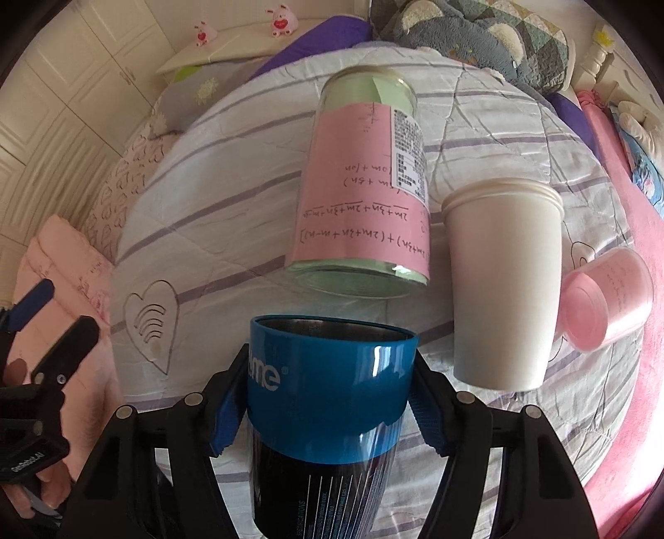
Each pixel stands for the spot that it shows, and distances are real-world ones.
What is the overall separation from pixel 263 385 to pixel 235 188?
150 millimetres

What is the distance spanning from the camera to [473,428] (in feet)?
0.190

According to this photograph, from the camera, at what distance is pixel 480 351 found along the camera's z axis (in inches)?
3.69

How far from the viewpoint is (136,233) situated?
0.588 feet

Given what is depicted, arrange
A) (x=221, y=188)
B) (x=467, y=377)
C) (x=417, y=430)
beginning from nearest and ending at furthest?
(x=467, y=377)
(x=417, y=430)
(x=221, y=188)

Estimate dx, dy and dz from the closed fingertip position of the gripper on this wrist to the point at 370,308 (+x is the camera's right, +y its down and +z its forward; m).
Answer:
(0.024, -0.022, 0.017)

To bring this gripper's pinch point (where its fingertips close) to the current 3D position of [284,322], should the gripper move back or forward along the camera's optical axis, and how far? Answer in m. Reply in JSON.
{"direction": "back", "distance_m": 0.023}

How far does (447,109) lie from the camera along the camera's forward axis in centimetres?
17.4

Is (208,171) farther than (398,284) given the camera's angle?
Yes

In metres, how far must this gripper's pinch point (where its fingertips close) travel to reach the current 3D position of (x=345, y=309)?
0.030

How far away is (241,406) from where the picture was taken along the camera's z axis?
0.089m

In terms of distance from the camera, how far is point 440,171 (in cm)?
16.1

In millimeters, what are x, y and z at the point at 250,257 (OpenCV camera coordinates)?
(-49, -17, 159)

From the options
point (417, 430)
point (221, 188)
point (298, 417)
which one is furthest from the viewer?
point (221, 188)

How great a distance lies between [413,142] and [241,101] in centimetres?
20.2

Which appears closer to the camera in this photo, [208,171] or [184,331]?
[184,331]

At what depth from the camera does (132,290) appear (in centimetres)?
16.6

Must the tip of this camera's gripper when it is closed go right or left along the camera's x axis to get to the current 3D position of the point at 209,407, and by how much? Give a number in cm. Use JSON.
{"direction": "left", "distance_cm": 4.0}

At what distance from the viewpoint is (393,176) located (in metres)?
0.095

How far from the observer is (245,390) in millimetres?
93

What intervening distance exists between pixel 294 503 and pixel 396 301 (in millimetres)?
117

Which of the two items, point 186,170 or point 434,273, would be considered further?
point 186,170

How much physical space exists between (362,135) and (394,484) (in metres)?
0.192

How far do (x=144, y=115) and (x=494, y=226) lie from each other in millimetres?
2002

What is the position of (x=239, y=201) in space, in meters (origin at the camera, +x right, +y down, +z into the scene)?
(-0.063, -0.060, 0.170)

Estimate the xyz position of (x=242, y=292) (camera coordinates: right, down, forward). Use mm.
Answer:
(-53, 5, 155)

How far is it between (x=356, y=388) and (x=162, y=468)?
0.196m
